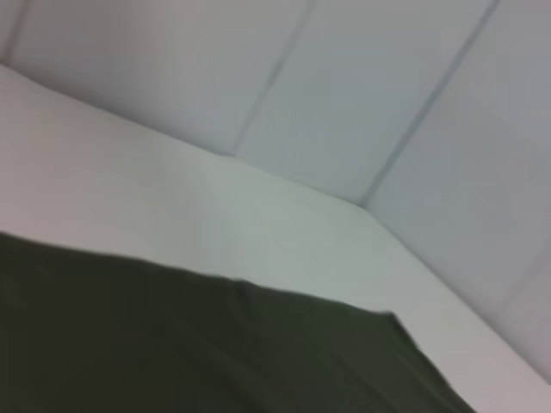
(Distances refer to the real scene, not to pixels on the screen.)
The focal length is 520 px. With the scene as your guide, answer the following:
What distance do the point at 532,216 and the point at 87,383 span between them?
2.801 feet

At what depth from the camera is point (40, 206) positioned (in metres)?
0.499

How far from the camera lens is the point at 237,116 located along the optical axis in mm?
943

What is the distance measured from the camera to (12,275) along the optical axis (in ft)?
1.296

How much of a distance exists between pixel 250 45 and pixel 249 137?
6.60 inches

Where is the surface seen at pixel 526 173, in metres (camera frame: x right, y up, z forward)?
(0.473, 0.068, 0.976)

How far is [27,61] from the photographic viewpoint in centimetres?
75.7

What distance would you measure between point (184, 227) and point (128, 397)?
0.956 feet

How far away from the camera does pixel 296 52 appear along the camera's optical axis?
92.9cm

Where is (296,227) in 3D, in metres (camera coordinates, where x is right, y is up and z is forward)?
(0.043, -0.028, 0.836)

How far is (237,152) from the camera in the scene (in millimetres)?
978

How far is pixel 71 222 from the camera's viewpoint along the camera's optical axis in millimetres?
503

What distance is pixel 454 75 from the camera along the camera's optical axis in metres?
1.117

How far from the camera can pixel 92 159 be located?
0.652 m

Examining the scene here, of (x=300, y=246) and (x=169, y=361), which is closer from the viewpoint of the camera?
(x=169, y=361)

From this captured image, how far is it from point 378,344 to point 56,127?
48.2 cm

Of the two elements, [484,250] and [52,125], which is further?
[484,250]

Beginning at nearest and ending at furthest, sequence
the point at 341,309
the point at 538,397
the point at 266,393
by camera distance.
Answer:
the point at 266,393, the point at 341,309, the point at 538,397

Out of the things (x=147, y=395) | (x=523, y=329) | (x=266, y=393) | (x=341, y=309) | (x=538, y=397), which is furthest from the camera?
(x=523, y=329)

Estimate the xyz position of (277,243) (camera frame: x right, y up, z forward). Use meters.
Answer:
(0.011, -0.046, 0.732)

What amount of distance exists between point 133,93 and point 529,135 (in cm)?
71.7

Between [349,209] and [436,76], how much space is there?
332mm

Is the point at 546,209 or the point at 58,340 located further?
the point at 546,209
